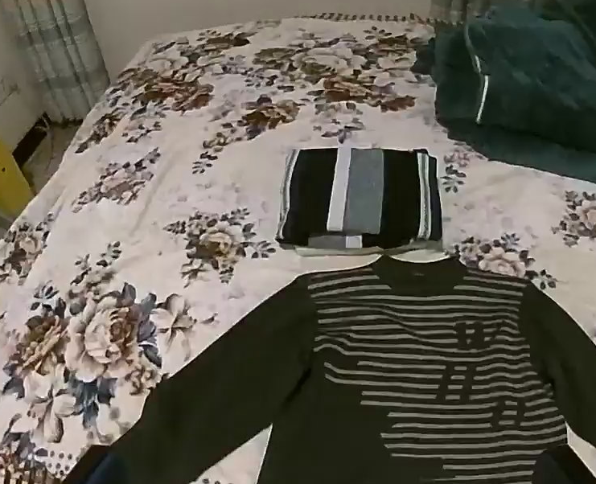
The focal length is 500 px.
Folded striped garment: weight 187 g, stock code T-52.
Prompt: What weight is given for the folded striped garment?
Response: The folded striped garment's weight is given as 187 g.

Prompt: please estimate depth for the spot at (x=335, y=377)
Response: 29 inches

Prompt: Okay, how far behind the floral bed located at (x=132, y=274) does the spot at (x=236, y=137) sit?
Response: 9 inches

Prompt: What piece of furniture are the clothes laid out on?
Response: A bed

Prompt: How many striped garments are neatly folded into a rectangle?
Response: Just one

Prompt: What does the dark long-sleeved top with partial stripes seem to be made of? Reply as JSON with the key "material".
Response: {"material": "knitted fabric"}

